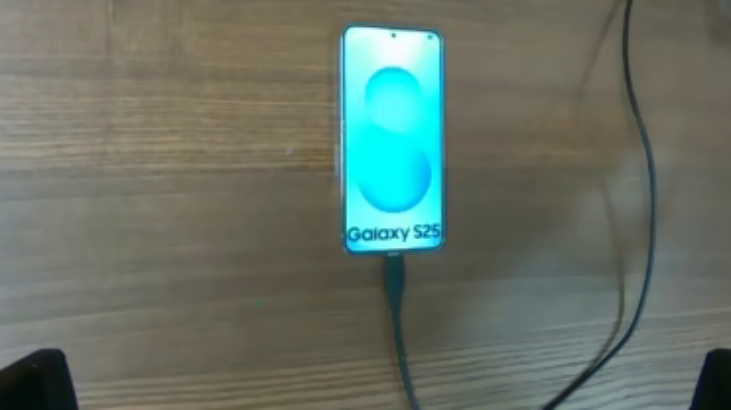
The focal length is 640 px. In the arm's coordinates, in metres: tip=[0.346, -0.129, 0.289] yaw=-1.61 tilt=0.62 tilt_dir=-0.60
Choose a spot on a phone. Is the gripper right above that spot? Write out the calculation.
Phone: at (393, 142)
Spot straight below the gripper: (205, 238)
Gap right in the picture ≈ 0.117 m
Gap up in the picture ≈ 0.061 m
Picture right, in the arm's axes = (cos(yaw), sin(yaw)) = (cos(-1.61), sin(-1.61)) = (-0.039, -0.999)
Picture up, in the arm's axes = (-sin(yaw), cos(yaw)) = (0.999, -0.039)
Move = gap right × picture right + gap up × picture up = 0.117 × (-0.039, -0.999) + 0.061 × (0.999, -0.039) = (0.056, -0.119) m
Goal = tip + move = (0.346, -0.129) + (0.056, -0.119) = (0.402, -0.248) m
Distance to move = √(0.056² + (-0.119)²) = 0.132 m
Lined up (within 0.02 m)? 0.132 ≥ 0.02, so no
